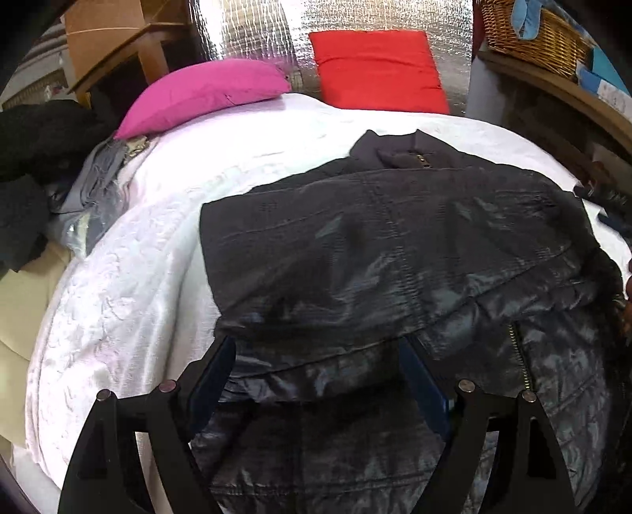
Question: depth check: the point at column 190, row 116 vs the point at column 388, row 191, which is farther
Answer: The point at column 190, row 116

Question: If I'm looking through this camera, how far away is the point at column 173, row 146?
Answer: 0.411 m

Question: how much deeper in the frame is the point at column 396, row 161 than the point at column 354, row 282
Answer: 0.126 m

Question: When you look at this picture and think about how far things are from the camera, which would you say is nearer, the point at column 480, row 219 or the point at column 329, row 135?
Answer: The point at column 480, row 219

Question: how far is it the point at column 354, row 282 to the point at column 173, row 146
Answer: 0.504 m

